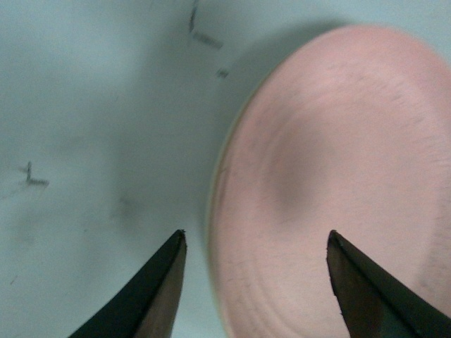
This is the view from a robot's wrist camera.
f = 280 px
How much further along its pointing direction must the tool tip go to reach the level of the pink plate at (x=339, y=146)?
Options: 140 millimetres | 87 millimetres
87 millimetres
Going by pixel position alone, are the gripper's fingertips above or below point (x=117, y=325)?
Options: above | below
above
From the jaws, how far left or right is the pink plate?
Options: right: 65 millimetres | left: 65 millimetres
right: 65 millimetres
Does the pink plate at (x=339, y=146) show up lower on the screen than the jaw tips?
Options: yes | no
no
